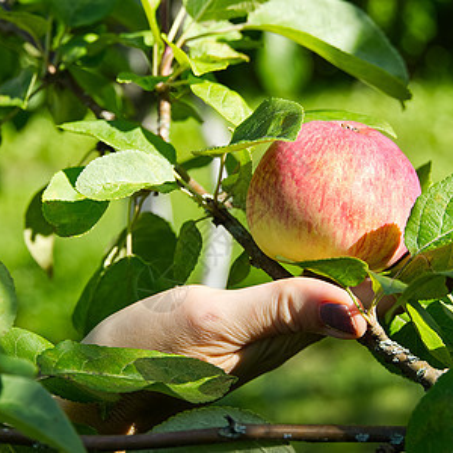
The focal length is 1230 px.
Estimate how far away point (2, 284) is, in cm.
45.6
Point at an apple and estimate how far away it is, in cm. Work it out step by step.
Position in the image: (332, 195)
Endpoints: (246, 204), (419, 187)
Span in the image = sqrt((419 - 246)^2 + (204 - 187)^2) = 174 px
Actual span: about 7.5 cm
Distance = focal length * actual span / span in the image = 1230 * 7.5 / 174 = 53.0 cm
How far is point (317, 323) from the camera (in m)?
0.503
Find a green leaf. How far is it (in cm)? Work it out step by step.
Position in the image: (135, 372)
Endpoints: (40, 358), (231, 384)
Span in the image = sqrt((231 - 40)^2 + (384 - 358)^2) = 193 px
Actual span: about 7.4 cm
Distance = focal length * actual span / span in the image = 1230 * 7.4 / 193 = 47.2 cm
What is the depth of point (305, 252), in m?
0.534
